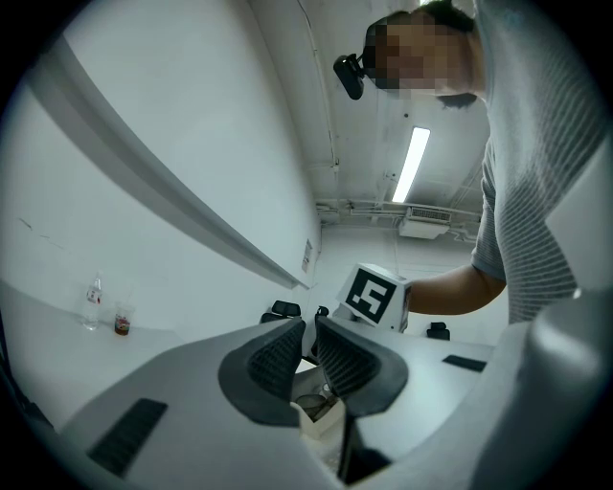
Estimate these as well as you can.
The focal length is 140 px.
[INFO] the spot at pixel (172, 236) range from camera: 26 in.
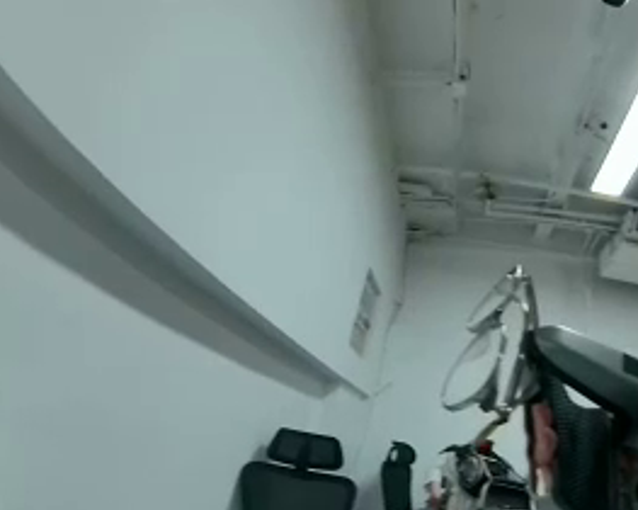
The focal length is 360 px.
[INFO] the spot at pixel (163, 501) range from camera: 44 in.
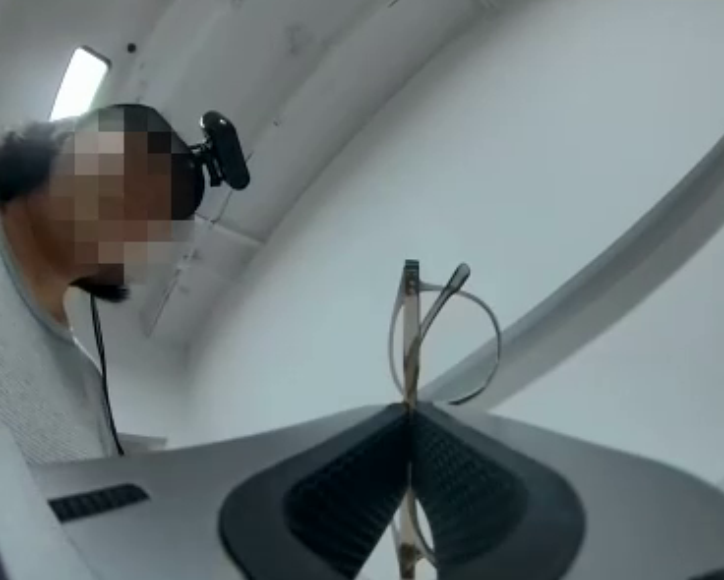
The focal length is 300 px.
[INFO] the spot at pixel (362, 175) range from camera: 66 in.
